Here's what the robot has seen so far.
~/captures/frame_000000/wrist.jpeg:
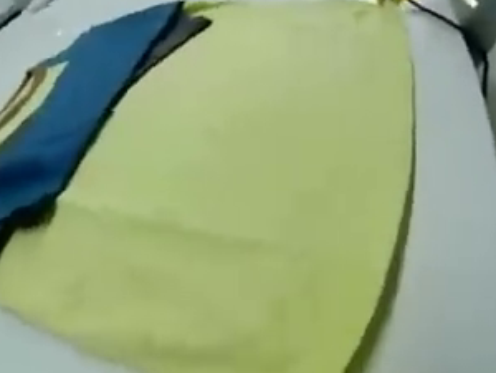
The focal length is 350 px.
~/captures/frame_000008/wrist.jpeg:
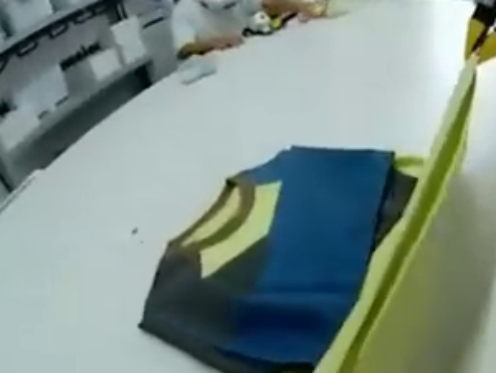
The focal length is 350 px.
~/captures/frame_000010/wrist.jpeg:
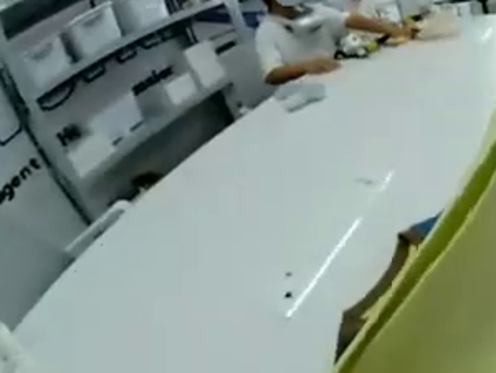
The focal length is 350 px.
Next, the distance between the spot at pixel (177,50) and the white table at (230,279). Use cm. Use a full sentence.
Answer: The actual distance between the spot at pixel (177,50) and the white table at (230,279) is close to 266.4 cm.
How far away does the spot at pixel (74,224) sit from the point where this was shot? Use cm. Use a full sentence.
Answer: From where the picture was taken, the spot at pixel (74,224) is about 223.6 cm away.
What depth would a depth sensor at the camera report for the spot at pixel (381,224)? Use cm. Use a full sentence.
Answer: In this image, the depth of the spot at pixel (381,224) is roughly 41.7 cm.
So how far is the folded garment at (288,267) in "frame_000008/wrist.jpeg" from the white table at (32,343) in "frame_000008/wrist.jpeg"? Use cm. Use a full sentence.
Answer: The folded garment at (288,267) in "frame_000008/wrist.jpeg" and the white table at (32,343) in "frame_000008/wrist.jpeg" are 35.2 cm apart.
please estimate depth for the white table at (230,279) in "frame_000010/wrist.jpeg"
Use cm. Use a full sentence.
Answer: The distance between the lens and the white table at (230,279) in "frame_000010/wrist.jpeg" is 45.4 cm.
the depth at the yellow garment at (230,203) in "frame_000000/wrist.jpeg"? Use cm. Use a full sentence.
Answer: The picture puts the yellow garment at (230,203) in "frame_000000/wrist.jpeg" at a depth of 17.8 cm.
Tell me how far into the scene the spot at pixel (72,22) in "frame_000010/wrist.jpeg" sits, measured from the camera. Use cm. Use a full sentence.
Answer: The camera sees the spot at pixel (72,22) in "frame_000010/wrist.jpeg" at a depth of 161.8 cm.
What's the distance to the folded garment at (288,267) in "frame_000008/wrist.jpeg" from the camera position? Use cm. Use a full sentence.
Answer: Seen from the camera, the folded garment at (288,267) in "frame_000008/wrist.jpeg" lies at a depth of 33.0 cm.
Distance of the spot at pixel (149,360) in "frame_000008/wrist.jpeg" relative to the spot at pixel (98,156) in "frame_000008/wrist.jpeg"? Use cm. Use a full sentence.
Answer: The vector from the spot at pixel (98,156) in "frame_000008/wrist.jpeg" to the spot at pixel (149,360) in "frame_000008/wrist.jpeg" has a length of 59.1 cm.
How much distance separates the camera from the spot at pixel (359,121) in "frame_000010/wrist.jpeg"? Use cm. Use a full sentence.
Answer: The spot at pixel (359,121) in "frame_000010/wrist.jpeg" is at a depth of 71.3 cm.
